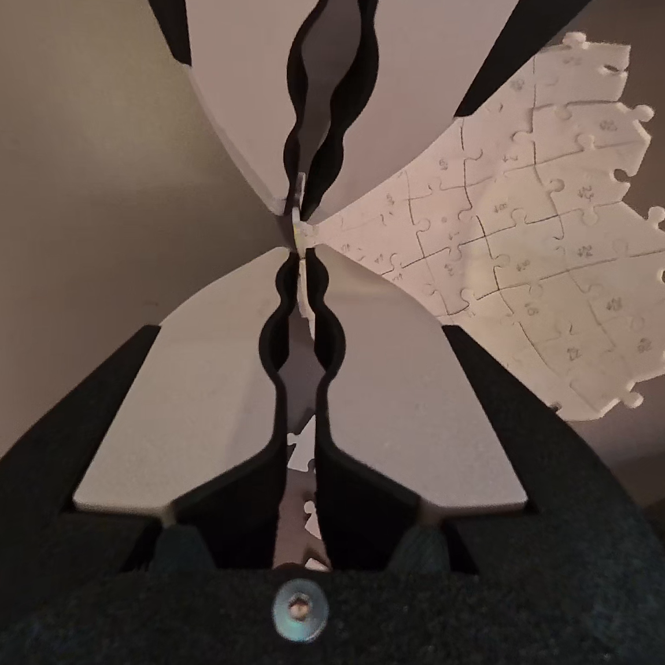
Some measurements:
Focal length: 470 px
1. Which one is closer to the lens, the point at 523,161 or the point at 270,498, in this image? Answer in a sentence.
Comparing the point at 523,161 and the point at 270,498, the smaller distance from the camera belongs to the point at 270,498.
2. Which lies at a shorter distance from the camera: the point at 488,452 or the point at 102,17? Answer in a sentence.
Between the point at 488,452 and the point at 102,17, the lens is nearest to the point at 488,452.
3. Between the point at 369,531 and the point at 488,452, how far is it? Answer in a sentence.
distance from the point at 488,452 to the point at 369,531 is roughly 2.2cm
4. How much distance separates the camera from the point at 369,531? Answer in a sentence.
The point at 369,531 has a depth from the camera of 7.6cm.
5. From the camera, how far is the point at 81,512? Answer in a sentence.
The depth at the point at 81,512 is 6.3cm.
